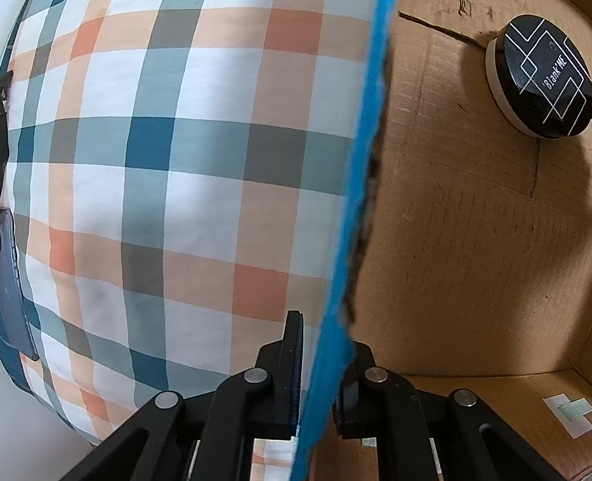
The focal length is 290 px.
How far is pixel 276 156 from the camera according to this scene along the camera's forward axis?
0.141 m

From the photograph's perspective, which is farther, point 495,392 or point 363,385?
point 495,392

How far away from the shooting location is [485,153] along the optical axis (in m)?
0.129

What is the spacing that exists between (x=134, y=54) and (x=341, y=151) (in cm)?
14.1

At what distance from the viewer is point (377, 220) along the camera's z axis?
0.451 ft

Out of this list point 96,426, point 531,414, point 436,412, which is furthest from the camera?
point 96,426

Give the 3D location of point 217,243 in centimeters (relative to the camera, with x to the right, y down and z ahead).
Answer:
(-4.2, 0.2, 15.2)

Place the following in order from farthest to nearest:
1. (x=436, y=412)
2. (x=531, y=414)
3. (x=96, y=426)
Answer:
(x=96, y=426), (x=531, y=414), (x=436, y=412)

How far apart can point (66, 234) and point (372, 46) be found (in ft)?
0.727

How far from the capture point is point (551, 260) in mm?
134

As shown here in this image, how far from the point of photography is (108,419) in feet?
0.623

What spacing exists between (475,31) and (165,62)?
182 millimetres

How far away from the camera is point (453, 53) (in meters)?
0.118

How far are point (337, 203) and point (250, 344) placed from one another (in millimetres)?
95

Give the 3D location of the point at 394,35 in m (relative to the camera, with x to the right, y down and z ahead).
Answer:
(0.051, -0.109, 0.119)

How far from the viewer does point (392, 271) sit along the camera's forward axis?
142mm

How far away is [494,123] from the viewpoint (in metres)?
0.125

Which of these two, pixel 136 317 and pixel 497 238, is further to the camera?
pixel 136 317

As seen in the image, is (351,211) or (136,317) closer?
(351,211)

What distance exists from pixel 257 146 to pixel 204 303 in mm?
92

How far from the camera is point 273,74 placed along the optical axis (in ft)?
0.435

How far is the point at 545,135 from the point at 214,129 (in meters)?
0.182

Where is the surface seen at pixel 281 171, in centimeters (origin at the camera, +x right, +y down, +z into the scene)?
(-0.7, -3.4, 14.3)
